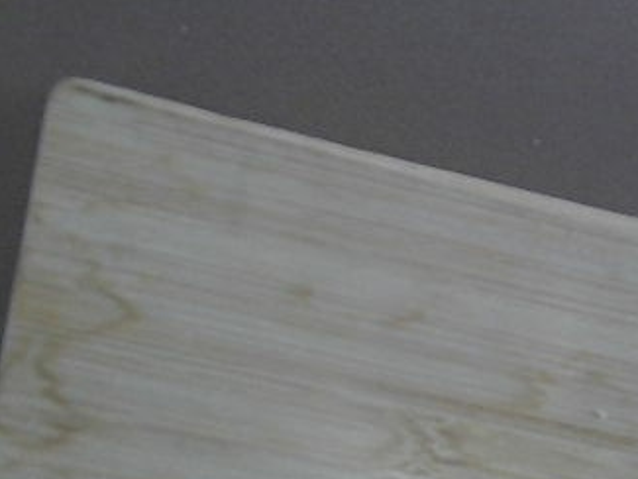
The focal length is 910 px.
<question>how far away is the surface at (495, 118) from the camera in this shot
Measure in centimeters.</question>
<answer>Looks like 16.7cm.</answer>
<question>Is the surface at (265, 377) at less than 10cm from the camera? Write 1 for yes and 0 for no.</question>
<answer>0</answer>
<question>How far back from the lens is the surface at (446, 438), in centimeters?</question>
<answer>About 15.5cm from the camera.</answer>
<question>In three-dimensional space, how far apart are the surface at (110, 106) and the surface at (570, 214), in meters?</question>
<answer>About 0.078m apart.</answer>
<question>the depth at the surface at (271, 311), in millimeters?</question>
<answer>Maybe 152mm.</answer>
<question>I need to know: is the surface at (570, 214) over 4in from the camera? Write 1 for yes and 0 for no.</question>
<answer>1</answer>
